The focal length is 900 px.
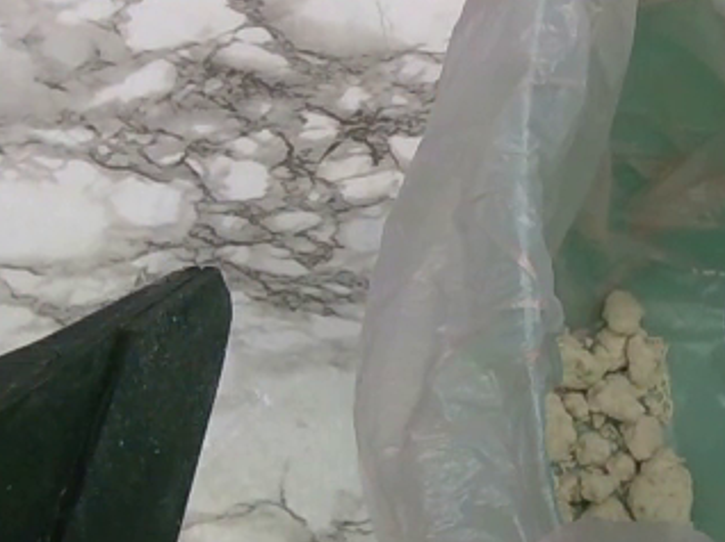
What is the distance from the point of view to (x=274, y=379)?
40.8 cm

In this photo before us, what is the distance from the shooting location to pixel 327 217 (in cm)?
43.3

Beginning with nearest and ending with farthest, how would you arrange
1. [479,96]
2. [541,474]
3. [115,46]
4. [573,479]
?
[541,474] → [479,96] → [573,479] → [115,46]

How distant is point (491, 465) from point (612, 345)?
267 millimetres

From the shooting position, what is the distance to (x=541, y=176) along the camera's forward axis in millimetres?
164

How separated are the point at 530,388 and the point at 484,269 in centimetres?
2.4

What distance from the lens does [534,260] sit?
155 mm

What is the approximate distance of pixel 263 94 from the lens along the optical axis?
0.453m

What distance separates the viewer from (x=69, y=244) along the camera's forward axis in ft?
1.392

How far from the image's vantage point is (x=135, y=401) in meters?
0.121

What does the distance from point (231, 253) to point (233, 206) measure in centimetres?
2.4

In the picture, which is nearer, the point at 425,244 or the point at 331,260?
the point at 425,244

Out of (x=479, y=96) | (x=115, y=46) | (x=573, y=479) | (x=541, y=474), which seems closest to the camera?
(x=541, y=474)

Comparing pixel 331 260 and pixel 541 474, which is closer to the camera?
pixel 541 474

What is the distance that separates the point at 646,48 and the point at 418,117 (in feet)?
0.658

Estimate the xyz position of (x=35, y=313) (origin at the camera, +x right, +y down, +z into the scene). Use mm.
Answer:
(-138, 17, 414)

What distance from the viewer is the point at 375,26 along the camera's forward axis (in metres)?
0.468

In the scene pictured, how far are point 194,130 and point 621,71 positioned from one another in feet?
0.883

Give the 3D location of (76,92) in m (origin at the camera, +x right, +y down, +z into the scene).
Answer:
(-0.135, -0.086, 0.448)

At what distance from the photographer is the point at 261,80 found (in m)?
0.455

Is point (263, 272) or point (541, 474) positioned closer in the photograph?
point (541, 474)

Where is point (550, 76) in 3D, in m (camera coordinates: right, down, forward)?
(0.036, -0.037, 0.167)
